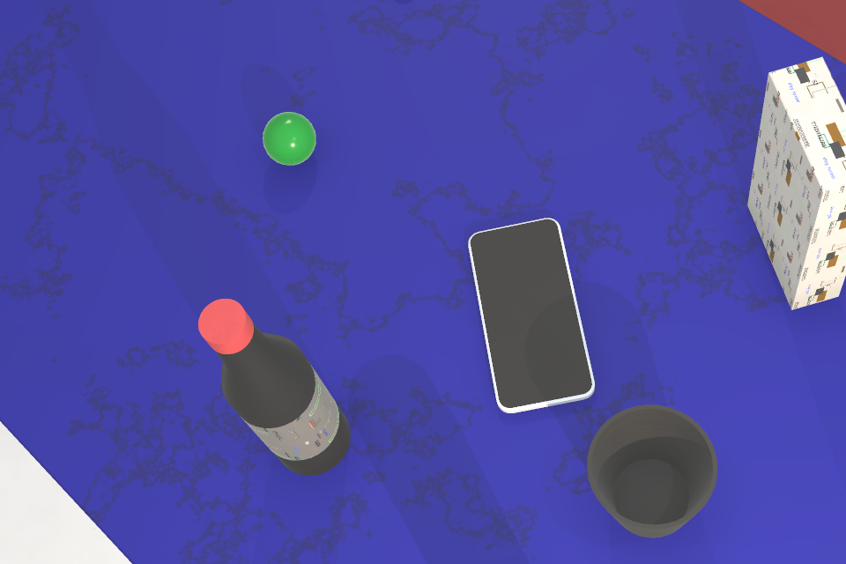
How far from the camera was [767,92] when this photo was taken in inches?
32.78

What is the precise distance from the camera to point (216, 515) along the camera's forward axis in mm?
942

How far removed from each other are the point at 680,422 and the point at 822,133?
0.213 meters

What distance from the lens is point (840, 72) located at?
3.340 feet

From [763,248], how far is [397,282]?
290 mm

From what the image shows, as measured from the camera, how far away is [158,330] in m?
1.018

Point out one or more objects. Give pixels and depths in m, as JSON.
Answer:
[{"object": "phone", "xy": [530, 316], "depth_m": 0.961}, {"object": "ball", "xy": [289, 138], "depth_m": 1.028}]

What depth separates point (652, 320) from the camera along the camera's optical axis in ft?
3.125

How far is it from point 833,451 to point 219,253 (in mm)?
511

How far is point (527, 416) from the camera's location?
0.936 metres

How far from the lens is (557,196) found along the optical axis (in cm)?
101.1

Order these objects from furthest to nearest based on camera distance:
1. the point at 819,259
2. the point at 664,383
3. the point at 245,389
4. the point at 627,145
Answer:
the point at 627,145 > the point at 664,383 > the point at 819,259 > the point at 245,389

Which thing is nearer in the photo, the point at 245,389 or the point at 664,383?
the point at 245,389

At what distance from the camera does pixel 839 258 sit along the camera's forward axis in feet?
2.860

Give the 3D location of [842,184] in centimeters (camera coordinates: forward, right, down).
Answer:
(77.2, 26.2, -6.1)

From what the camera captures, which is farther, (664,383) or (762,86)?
(762,86)

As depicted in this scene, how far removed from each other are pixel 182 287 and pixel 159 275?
2.5 centimetres

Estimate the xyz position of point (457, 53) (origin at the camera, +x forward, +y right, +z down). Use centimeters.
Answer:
(108.7, 3.1, -20.1)
